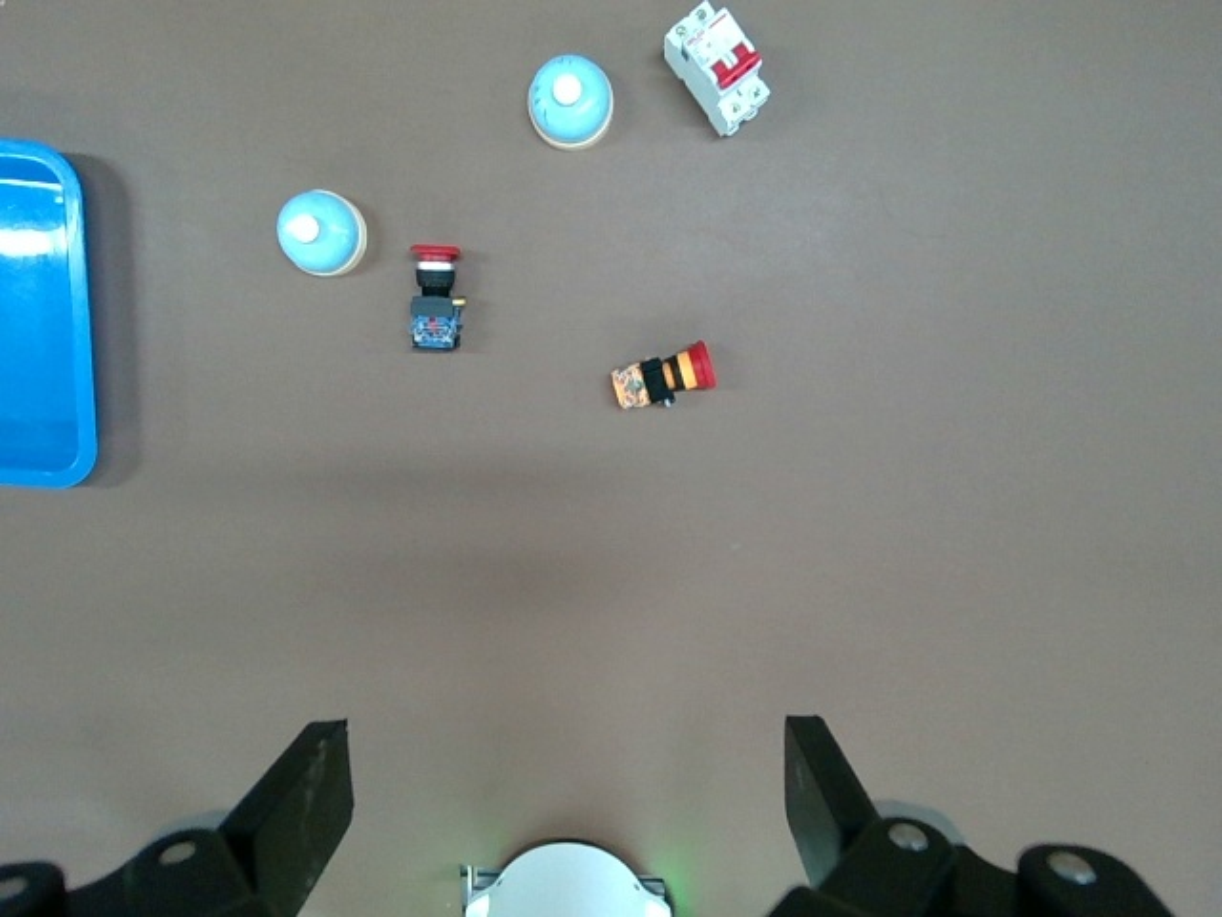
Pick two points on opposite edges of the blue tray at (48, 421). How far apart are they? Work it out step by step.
True size ≈ 25.8 cm
Opposite edges: (48, 148), (48, 486)
Size in the image = 486 − 148 = 338 px
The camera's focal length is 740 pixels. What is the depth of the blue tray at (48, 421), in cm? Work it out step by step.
Depth = focal length × true size ÷ size in the image = 740 × 25.8 ÷ 338 = 56.5 cm
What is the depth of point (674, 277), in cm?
58.3
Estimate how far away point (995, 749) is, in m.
0.655
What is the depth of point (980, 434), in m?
0.602
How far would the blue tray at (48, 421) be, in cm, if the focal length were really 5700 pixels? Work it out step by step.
Depth = focal length × true size ÷ size in the image = 5700 × 25.8 ÷ 338 = 435.1 cm
